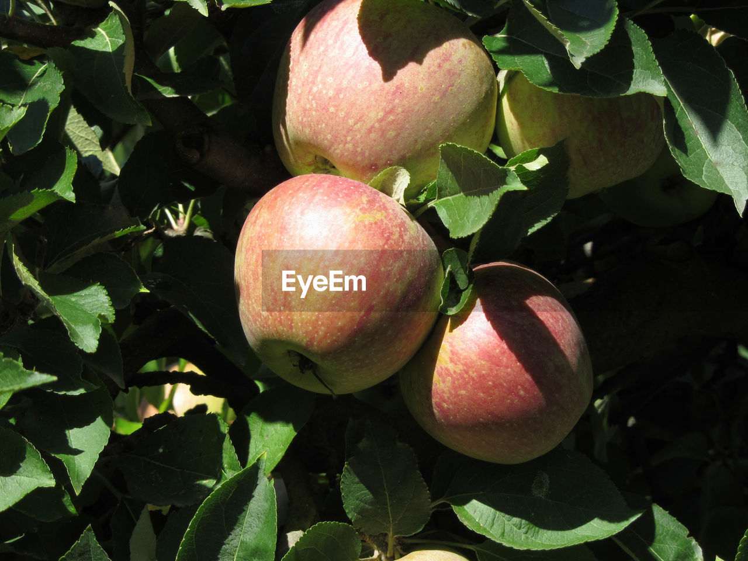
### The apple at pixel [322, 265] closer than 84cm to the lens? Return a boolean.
true

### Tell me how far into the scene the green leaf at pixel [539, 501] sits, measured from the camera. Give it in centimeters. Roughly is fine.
40cm

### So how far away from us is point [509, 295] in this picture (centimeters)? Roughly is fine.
39cm

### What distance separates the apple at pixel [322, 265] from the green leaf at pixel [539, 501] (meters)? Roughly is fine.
0.13m

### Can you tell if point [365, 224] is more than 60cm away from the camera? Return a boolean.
false

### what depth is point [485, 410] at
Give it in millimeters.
381mm

